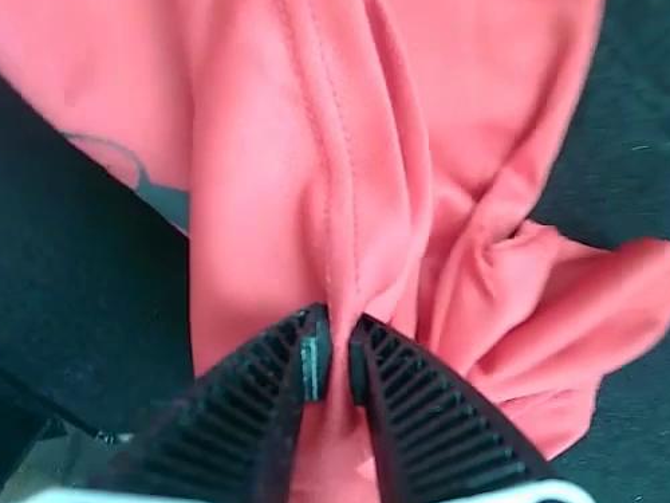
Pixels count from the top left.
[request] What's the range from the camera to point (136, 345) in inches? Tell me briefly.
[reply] Point (136, 345) sits about 10.6 inches away.
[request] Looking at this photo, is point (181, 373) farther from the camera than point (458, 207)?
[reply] Yes.
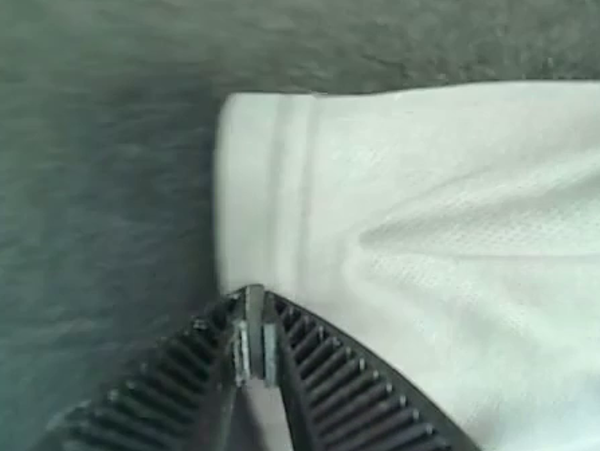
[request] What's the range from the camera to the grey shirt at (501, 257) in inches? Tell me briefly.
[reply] The grey shirt at (501, 257) sits about 5.8 inches away.
